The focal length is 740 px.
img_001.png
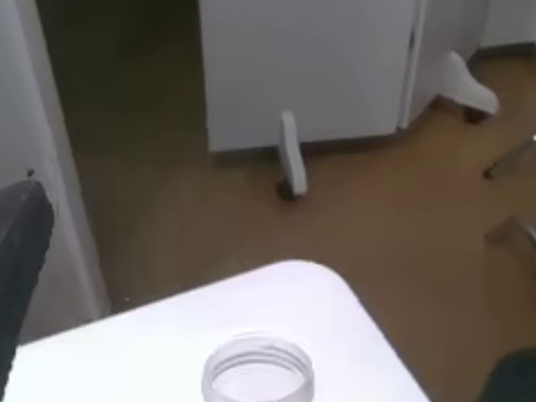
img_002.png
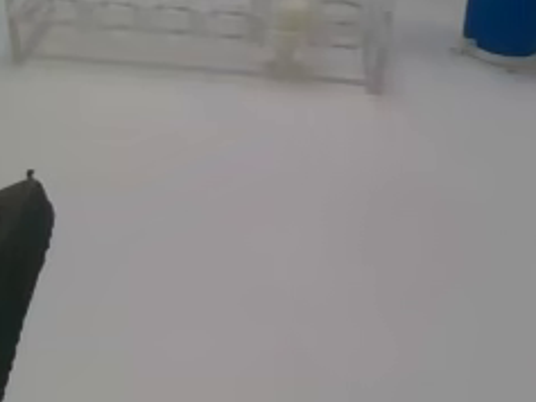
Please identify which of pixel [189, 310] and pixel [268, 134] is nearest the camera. Pixel [189, 310].
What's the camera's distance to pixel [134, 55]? Roughly 49 cm.
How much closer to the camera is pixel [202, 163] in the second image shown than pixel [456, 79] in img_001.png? 119 cm.
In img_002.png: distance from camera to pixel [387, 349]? Roughly 30 cm.
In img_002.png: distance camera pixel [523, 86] Roughly 50 cm.
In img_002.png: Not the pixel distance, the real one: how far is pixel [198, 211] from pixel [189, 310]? Roughly 7 cm.
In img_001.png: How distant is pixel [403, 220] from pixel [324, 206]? Roughly 15 cm.
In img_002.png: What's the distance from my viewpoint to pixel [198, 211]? Roughly 37 cm.
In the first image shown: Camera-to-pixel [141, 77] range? Roughly 177 cm.
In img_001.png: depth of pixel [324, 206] Roughly 144 cm.
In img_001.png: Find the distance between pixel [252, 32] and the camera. Roughly 134 cm.
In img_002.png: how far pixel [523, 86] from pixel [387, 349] Roughly 27 cm.
